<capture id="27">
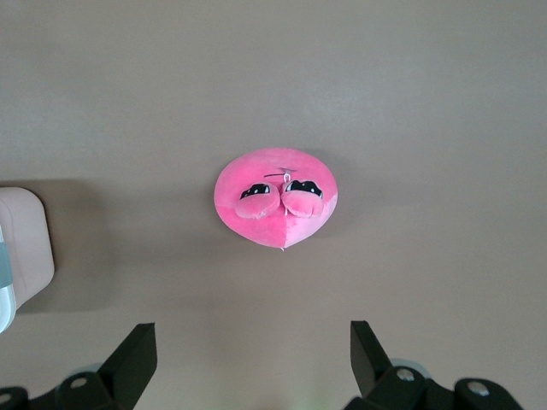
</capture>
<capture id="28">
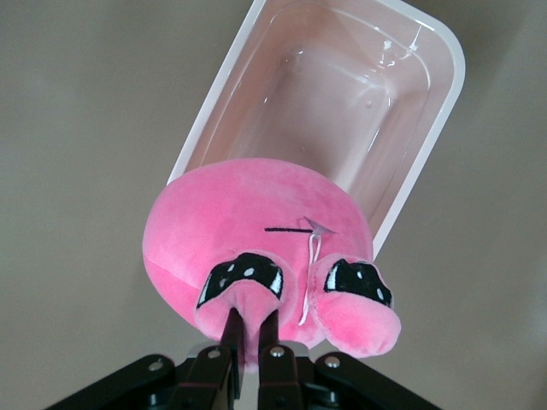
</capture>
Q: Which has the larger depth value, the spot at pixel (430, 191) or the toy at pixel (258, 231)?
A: The spot at pixel (430, 191).
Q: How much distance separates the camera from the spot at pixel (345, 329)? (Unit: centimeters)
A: About 16.4 centimeters.
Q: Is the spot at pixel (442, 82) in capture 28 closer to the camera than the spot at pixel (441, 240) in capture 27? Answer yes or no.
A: Yes.
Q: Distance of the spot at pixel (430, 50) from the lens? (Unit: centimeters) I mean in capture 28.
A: About 36.6 centimeters.
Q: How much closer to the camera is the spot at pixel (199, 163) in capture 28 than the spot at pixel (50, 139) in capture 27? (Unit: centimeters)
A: 18.9 centimeters.
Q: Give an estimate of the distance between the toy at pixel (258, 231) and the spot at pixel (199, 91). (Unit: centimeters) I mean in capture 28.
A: About 35.1 centimeters.
